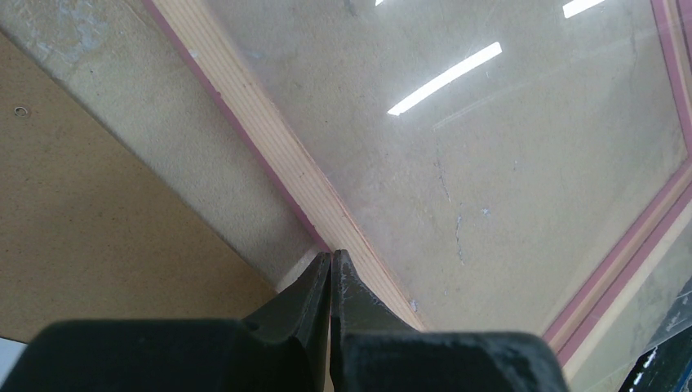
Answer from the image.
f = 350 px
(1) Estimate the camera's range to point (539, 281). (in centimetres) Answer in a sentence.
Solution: The estimated depth of point (539, 281) from the camera is 24.1 cm.
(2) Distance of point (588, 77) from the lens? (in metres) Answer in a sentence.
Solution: From the viewpoint of this photo, point (588, 77) is 0.241 m away.
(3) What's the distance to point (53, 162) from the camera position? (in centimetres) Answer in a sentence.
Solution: The estimated depth of point (53, 162) from the camera is 12.0 cm.
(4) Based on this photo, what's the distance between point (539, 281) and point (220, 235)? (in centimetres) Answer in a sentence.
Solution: The direct distance between point (539, 281) and point (220, 235) works out to 21.2 cm.
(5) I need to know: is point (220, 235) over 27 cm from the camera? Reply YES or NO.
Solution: NO.
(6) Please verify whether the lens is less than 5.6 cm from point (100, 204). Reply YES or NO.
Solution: NO.
